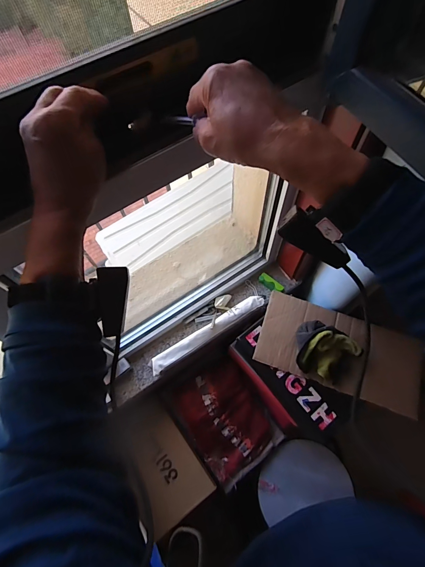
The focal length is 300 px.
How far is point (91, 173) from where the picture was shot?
0.304 metres

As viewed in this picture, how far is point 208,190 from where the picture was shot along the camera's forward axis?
1391 millimetres

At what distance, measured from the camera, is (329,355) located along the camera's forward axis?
0.707 meters

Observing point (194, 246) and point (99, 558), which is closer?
point (99, 558)

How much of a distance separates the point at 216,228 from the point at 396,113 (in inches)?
29.71

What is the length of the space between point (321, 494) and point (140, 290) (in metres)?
0.814

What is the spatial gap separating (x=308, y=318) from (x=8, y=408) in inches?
25.90

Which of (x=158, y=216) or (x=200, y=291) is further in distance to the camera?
(x=158, y=216)

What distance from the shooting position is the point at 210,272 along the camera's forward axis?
93.4 centimetres

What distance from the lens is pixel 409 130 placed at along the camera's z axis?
29.5 centimetres

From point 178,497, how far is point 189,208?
1.071 m

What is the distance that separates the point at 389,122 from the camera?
0.309 meters

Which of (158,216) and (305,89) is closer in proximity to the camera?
(305,89)

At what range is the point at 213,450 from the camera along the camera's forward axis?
0.882 metres

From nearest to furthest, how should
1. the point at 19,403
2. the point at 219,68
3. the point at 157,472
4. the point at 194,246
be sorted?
the point at 19,403 → the point at 219,68 → the point at 157,472 → the point at 194,246

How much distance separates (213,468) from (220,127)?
899mm

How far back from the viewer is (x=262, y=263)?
35.34 inches

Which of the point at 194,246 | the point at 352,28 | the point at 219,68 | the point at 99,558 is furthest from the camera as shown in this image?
the point at 194,246

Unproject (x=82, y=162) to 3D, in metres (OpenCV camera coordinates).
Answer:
(-0.126, -0.117, 0.294)

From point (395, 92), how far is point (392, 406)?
2.066ft

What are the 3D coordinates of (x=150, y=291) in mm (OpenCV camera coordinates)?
(-190, 25, 935)

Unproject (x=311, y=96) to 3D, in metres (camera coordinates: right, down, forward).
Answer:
(0.150, -0.282, 0.458)

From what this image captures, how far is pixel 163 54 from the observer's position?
13.66 inches
